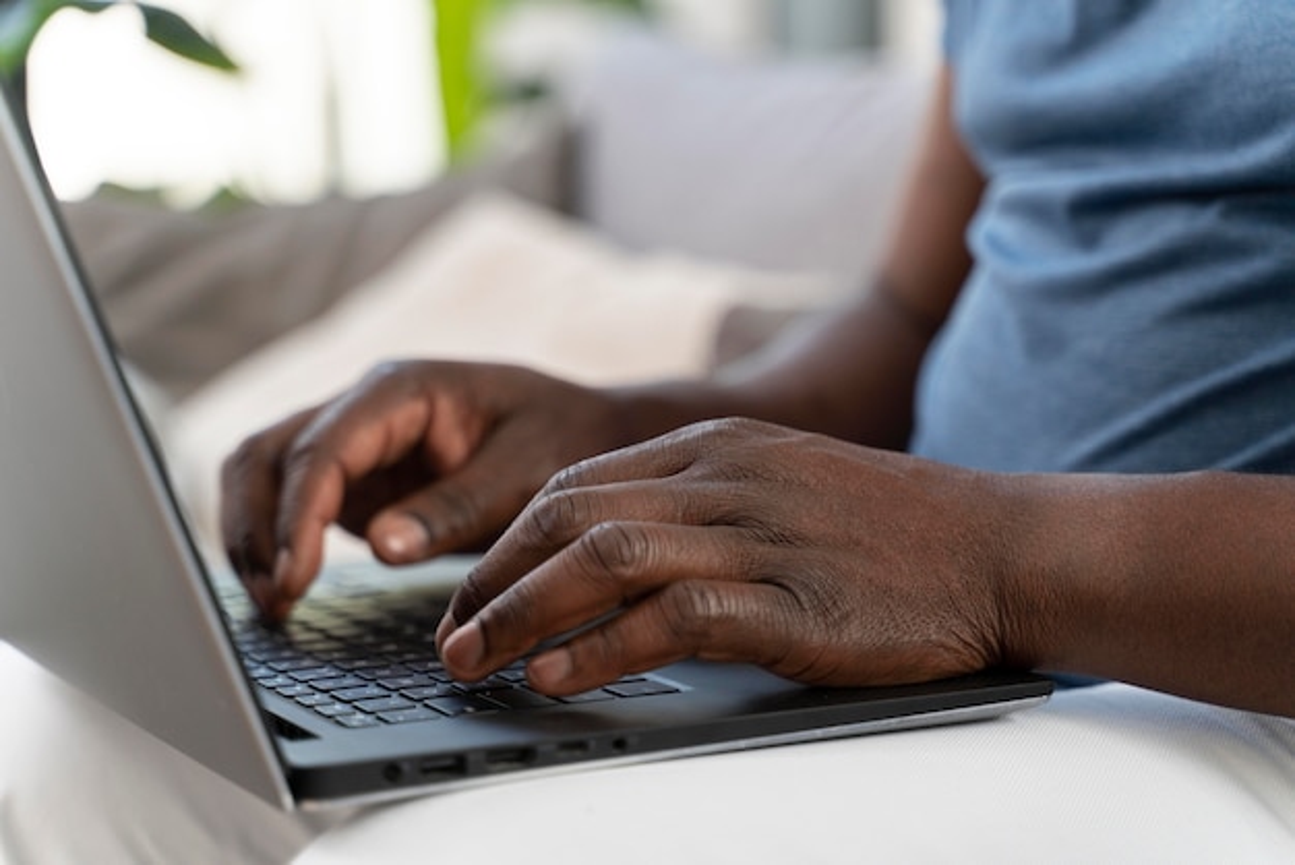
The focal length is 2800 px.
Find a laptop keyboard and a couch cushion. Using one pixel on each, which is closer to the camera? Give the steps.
Laptop keyboard: at (379, 663), depth ≈ 93.6 cm
Couch cushion: at (743, 156), depth ≈ 204.8 cm
Depths: 93.6 < 204.8
Closer: laptop keyboard
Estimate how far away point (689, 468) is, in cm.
87.2
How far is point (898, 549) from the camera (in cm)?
85.9
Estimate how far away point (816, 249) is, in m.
1.93
